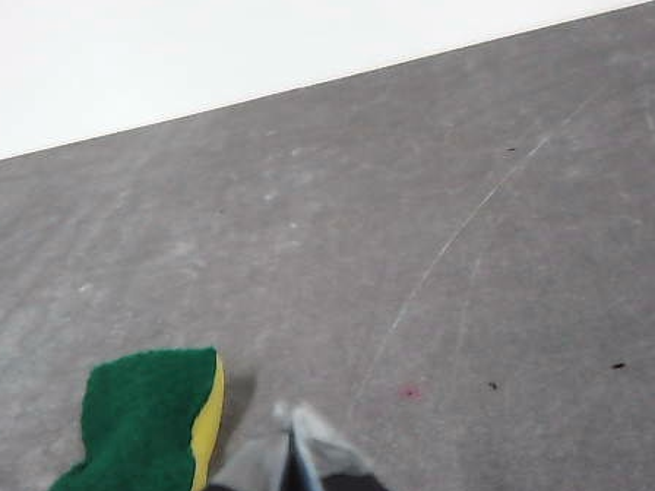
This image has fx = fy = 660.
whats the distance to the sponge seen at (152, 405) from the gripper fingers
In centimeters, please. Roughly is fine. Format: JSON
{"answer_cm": 17}

